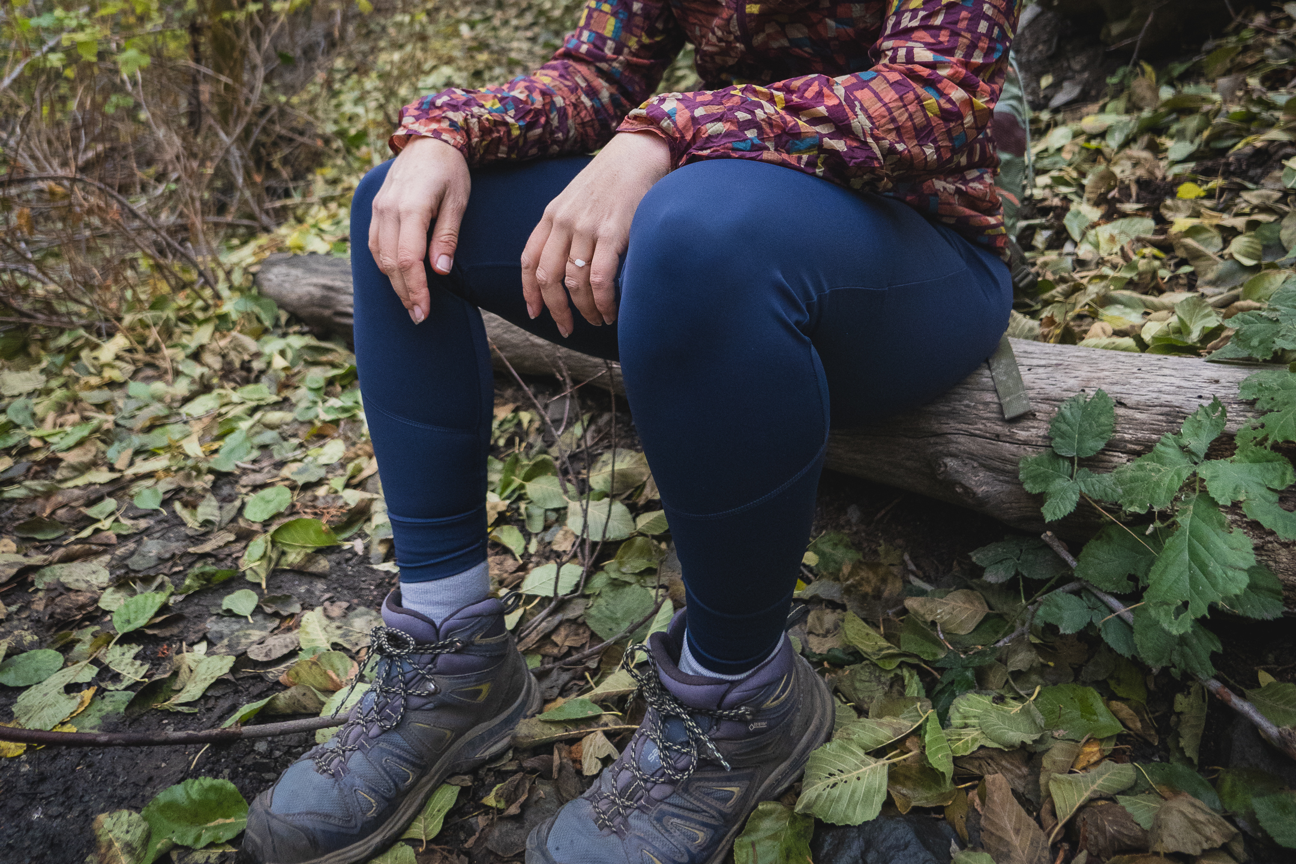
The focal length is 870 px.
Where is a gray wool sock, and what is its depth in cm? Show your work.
Position in the image: (705, 672)
Opposite edges: (679, 665), (778, 652)
Apparent span = sqrt((778 - 679)^2 + (665 - 652)^2) = 100 px
Actual span ≈ 9.0 cm
Distance = focal length * actual span / apparent span = 870 * 9.0 / 100 = 78.3 cm
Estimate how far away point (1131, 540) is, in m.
0.798
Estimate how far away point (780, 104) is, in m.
0.674
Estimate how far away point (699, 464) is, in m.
0.649
